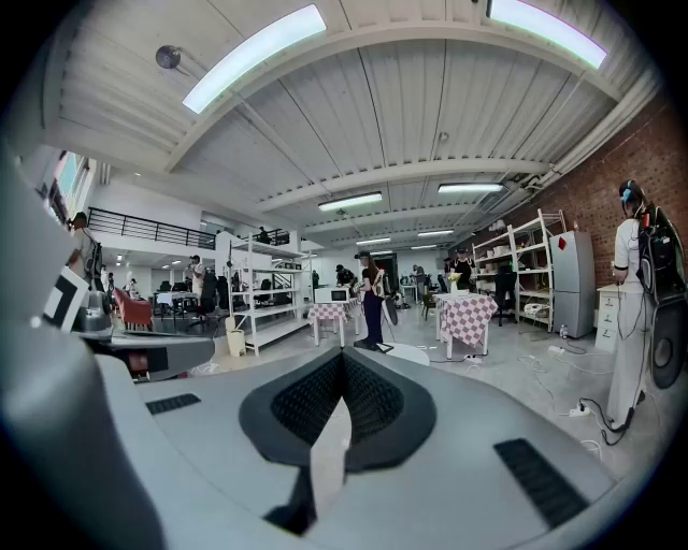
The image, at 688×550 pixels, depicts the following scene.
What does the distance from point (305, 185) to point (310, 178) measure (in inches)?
8.66

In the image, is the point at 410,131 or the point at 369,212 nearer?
the point at 410,131

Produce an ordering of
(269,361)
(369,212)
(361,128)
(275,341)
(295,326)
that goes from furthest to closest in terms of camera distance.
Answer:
(369,212) > (295,326) > (275,341) > (269,361) > (361,128)

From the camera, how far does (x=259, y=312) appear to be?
257.7cm

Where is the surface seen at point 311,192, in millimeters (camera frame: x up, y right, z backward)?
(1405, -598, -2701)

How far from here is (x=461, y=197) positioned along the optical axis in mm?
3300

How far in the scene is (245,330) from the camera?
115.37 inches

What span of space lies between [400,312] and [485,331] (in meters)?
3.446

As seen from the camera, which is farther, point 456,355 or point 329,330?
point 329,330

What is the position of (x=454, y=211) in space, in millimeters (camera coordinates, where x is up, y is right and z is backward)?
(1615, 2928, -3717)

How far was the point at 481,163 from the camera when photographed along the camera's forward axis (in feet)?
5.956

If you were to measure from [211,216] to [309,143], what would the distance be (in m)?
8.277

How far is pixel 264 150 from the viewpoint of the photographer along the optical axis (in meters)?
1.775

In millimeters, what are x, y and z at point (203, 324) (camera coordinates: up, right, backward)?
(-1146, -3004, -2724)

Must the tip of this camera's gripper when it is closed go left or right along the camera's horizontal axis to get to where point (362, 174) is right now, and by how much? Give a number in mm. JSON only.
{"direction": "right", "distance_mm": 303}

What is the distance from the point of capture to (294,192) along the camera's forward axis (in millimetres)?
2822

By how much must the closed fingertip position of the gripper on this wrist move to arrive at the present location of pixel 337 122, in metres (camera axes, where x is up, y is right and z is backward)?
(1.775, -0.082, -1.384)

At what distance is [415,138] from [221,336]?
418.6cm

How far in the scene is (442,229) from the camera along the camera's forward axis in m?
4.910

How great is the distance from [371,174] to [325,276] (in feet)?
14.033

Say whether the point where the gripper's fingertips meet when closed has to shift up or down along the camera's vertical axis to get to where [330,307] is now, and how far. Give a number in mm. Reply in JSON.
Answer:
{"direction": "down", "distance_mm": 541}

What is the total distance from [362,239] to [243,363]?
4900mm

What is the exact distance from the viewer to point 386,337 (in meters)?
2.845

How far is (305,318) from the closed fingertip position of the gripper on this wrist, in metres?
4.405

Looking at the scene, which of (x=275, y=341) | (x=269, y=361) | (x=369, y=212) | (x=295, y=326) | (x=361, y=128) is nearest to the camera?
(x=361, y=128)

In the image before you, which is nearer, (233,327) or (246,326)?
(233,327)

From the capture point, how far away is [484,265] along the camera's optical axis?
4.069 m
